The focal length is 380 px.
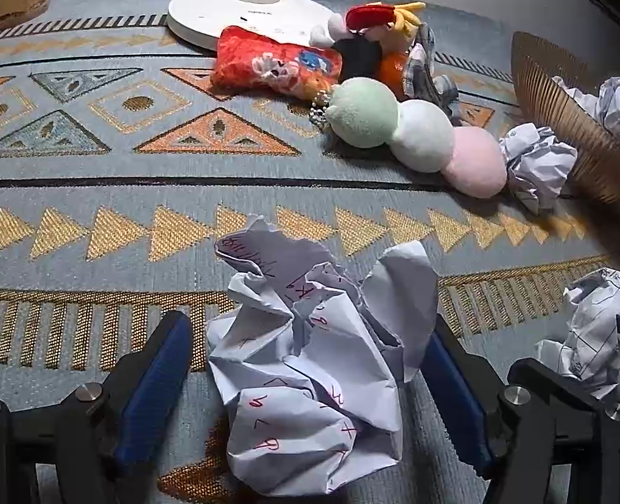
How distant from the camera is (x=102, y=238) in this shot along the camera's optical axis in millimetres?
136

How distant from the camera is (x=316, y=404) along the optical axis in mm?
73

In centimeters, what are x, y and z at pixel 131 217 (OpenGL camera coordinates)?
(-7.5, 1.4, -14.6)

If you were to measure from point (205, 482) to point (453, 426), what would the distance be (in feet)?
0.24

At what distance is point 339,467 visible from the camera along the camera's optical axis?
2.76 inches

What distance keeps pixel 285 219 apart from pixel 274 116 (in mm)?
79

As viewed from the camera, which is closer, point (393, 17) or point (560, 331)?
point (560, 331)

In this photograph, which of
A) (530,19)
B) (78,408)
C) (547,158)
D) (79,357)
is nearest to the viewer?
(78,408)

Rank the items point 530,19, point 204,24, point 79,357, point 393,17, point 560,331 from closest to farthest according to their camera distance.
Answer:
1. point 79,357
2. point 560,331
3. point 393,17
4. point 204,24
5. point 530,19

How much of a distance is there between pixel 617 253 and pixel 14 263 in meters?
0.38

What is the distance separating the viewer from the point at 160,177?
0.16 meters

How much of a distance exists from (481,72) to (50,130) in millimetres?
416

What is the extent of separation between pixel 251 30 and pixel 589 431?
29.8 cm

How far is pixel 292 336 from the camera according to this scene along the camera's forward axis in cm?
8.6

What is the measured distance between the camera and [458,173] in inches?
7.73

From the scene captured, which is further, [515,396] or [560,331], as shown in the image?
[560,331]

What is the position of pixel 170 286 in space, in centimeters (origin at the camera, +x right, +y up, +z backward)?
(-5.2, -1.4, -13.3)

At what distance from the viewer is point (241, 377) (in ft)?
0.28

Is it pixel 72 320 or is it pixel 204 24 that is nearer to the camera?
pixel 72 320

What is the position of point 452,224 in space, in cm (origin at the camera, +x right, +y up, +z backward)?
(7.7, 1.4, -19.1)

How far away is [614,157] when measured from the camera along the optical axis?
0.578 feet

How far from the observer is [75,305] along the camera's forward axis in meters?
0.12

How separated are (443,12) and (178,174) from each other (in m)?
0.42
